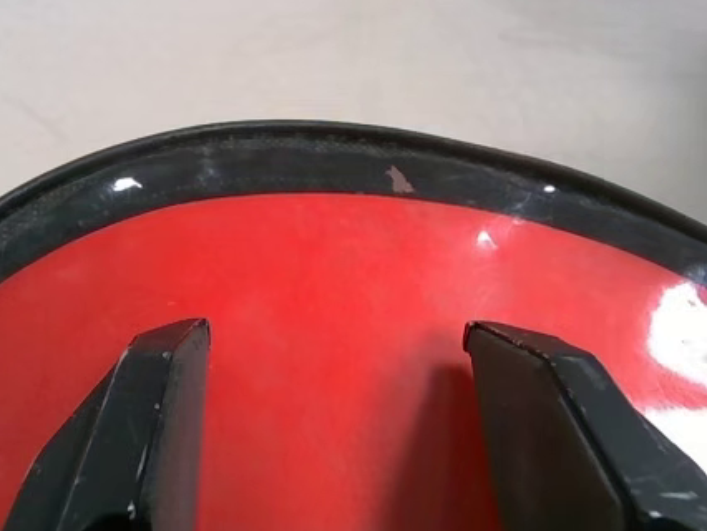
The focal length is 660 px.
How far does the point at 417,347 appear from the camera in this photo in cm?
11.7

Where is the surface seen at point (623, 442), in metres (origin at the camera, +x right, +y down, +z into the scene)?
(0.028, 0.018, 0.069)

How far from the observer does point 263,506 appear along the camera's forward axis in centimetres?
9.4

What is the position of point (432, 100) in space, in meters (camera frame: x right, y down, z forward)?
(0.026, -0.055, 0.223)

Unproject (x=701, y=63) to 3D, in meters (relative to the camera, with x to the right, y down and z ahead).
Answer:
(0.124, -0.072, 0.248)

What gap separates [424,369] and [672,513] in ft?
0.177

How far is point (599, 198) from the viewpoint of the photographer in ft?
0.501

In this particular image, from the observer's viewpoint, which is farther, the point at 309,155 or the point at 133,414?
the point at 309,155

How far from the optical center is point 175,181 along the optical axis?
0.136 m

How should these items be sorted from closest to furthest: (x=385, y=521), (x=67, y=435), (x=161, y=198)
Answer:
(x=67, y=435), (x=385, y=521), (x=161, y=198)

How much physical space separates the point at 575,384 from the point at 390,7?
0.729ft

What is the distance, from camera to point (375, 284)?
0.126 metres

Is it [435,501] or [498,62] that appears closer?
[435,501]

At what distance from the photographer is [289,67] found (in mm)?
227

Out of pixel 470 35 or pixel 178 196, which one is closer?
pixel 178 196

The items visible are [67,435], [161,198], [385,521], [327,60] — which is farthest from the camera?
[327,60]

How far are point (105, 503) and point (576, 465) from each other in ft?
0.158

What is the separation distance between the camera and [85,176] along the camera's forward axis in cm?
13.2

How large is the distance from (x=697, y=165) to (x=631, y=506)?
0.170 m

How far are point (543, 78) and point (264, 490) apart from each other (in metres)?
0.191

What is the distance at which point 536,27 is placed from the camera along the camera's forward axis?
263mm

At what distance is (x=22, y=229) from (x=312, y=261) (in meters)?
0.057

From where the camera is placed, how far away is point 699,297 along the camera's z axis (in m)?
0.137
